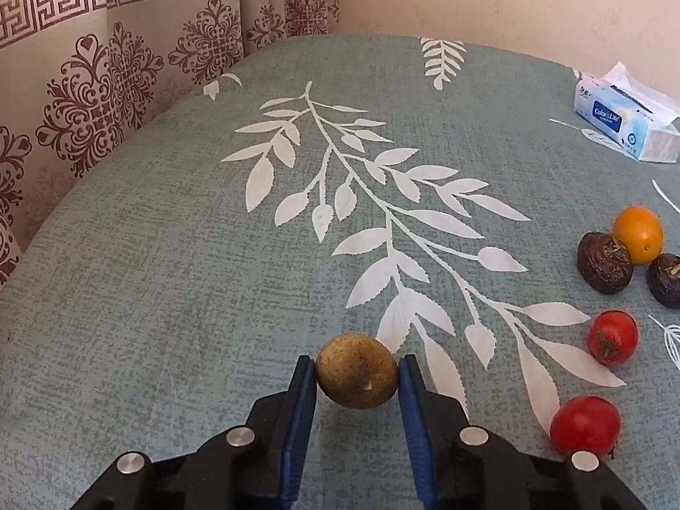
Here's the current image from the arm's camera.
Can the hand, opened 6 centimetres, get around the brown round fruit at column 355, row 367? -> Yes
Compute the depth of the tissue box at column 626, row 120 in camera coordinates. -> 29.6 centimetres
